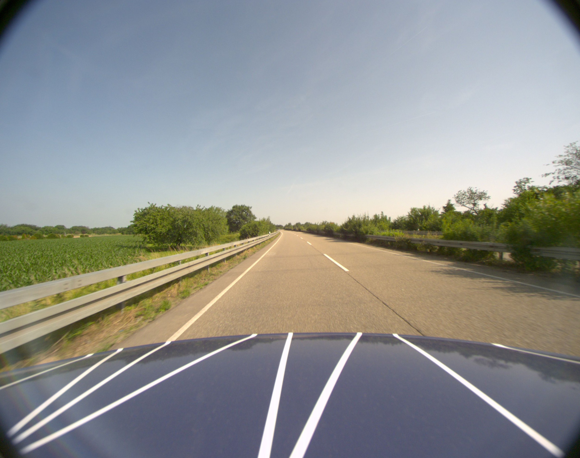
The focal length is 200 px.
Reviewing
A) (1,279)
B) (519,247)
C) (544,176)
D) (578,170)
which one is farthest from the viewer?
(544,176)

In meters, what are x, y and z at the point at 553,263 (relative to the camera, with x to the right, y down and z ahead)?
(7.36, 0.91, 5.71)

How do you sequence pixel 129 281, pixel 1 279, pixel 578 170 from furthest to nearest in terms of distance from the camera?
pixel 578 170 → pixel 1 279 → pixel 129 281

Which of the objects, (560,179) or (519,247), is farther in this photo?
(560,179)

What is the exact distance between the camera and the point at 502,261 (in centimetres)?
737

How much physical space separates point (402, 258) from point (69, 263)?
2627cm

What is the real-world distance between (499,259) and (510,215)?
19.7 m

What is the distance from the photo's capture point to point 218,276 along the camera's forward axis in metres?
7.66

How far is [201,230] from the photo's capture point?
108ft

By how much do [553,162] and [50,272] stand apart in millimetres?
53154

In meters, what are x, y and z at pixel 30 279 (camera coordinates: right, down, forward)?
(-15.29, 2.85, 11.96)

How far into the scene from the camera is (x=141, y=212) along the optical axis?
35.4m

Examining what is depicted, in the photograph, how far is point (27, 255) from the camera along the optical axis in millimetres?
21934

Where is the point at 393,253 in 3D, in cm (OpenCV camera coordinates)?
(609, 129, 1209)

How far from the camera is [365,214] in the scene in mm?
21146

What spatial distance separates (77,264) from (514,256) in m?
27.7

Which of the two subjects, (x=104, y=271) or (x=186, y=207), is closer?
(x=104, y=271)

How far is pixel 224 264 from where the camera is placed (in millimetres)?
9680

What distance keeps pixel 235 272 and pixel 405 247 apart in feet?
34.4

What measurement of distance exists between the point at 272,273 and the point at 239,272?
4.94 ft

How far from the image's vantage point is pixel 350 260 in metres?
10.2

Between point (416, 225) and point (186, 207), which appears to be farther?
point (186, 207)

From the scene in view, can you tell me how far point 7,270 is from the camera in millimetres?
15059
